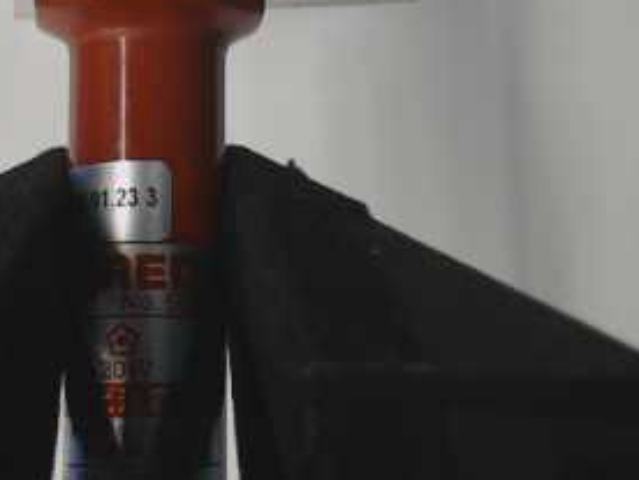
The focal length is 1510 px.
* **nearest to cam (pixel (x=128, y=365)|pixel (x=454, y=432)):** pixel (x=454, y=432)
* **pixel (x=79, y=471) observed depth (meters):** 0.148
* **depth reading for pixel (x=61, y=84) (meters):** 0.218
